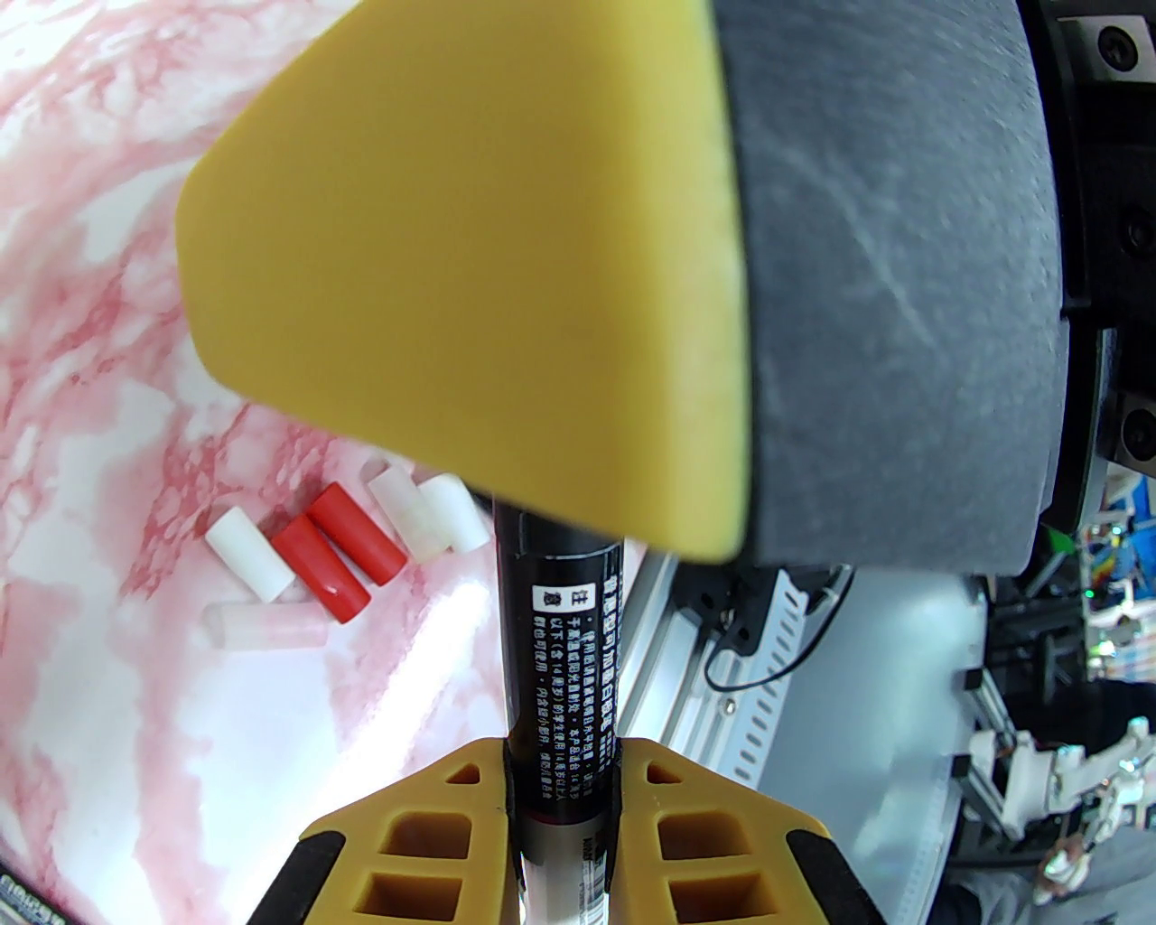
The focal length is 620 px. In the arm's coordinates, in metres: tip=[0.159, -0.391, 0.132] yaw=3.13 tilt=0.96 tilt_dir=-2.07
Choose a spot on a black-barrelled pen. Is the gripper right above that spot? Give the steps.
Black-barrelled pen: at (560, 631)
Going straight down, the gripper lands at: (327, 700)
Error right in the image: about -0.014 m (measured parallel to the ground, though from here the point appears right of the landing spot)
Error up in the image: about 0.017 m
Image right, in the arm's axes = (cos(yaw), sin(yaw)) = (cos(3.13), sin(3.13)) = (-1.000, 0.012)
Image up, in the arm's axes = (-sin(yaw), cos(yaw)) = (-0.012, -1.000)
Move = error right * image right + error up * image up = -0.014 * (-1.000, 0.012) + 0.017 * (-0.012, -1.000) = (0.014, -0.017) m
New position = tip + move = (0.159, -0.391) + (0.014, -0.017) = (0.173, -0.408) m
Length of the move = sqrt(0.014^2 + (-0.017)^2) = 0.022 m
Lined up (within 0.02 m)? 0.022 >= 0.02, so no
